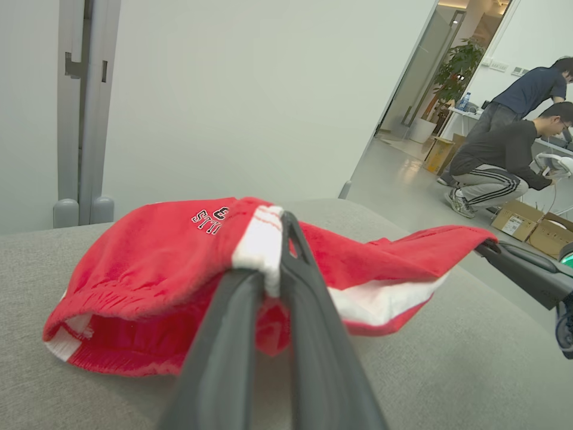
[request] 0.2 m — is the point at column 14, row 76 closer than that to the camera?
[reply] No
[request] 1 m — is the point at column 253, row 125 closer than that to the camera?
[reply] Yes
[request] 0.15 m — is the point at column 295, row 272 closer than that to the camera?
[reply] Yes
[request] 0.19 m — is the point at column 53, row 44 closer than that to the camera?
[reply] No
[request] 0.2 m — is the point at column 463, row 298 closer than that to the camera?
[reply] No
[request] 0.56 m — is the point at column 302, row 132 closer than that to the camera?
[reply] No
